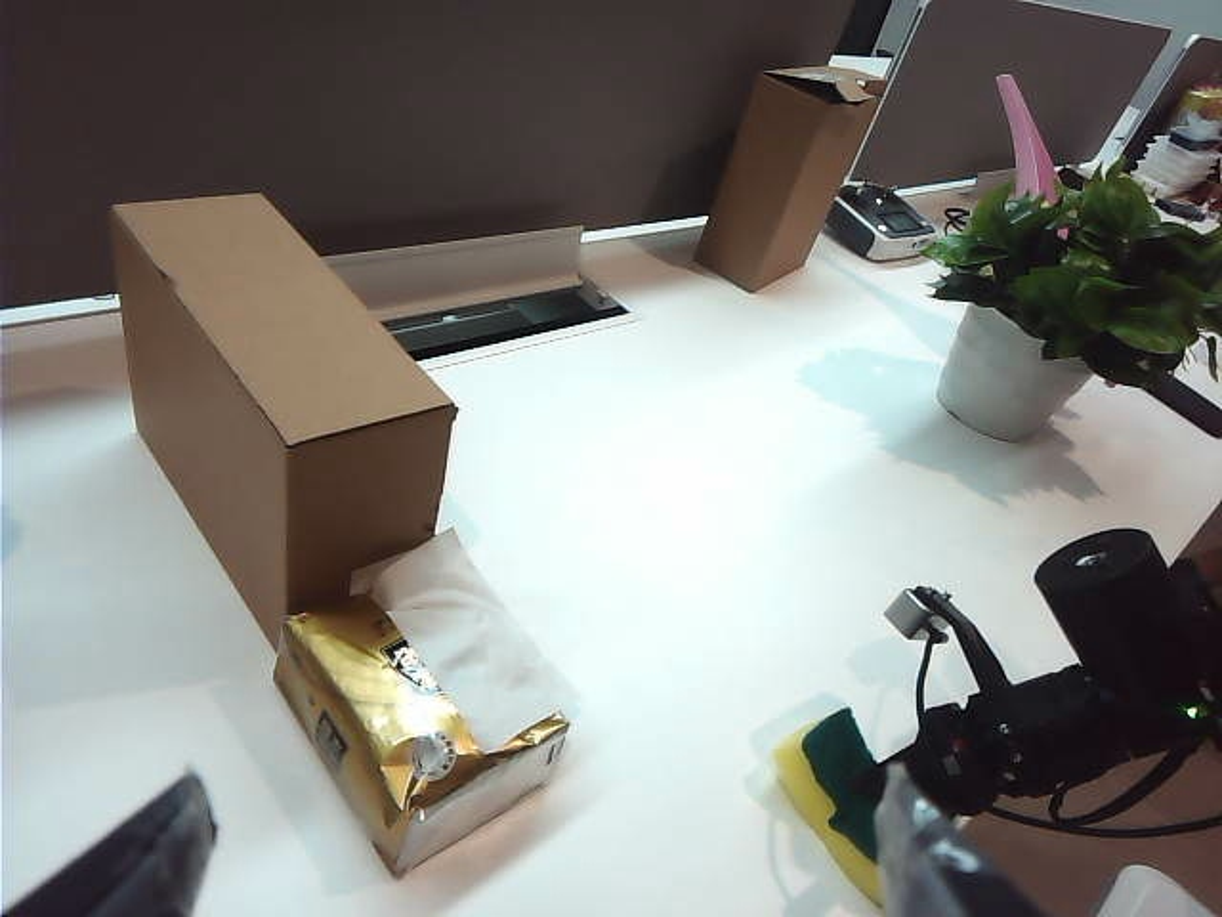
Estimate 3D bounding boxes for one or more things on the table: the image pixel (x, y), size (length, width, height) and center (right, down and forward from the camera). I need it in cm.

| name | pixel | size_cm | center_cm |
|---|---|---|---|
| gold foil package | [400, 749] | [13.5, 9.9, 6.5] | [-10.6, 13.8, 47.3] |

